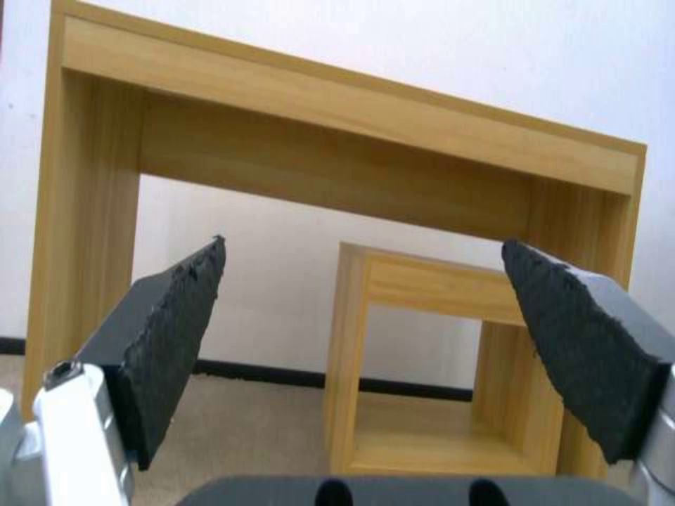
**Question:** Who is nearer to the camera, point (247, 383) or point (185, 436)?
a: point (247, 383)
b: point (185, 436)
**Answer:** b

**Question:** Please compute the straight-line distance between point (358, 171) and point (185, 436).
a: 37.9 cm
b: 318.1 cm
c: 77.0 cm
d: 156.5 cm
**Answer:** c

**Question:** Estimate the extra distance from the camera to point (137, 246) compared with point (246, 445).
a: 49.3 cm
b: 31.3 cm
c: 19.8 cm
d: 12.6 cm
**Answer:** b

**Question:** closer to camera: point (318, 284) or point (358, 171)?
a: point (318, 284)
b: point (358, 171)
**Answer:** b

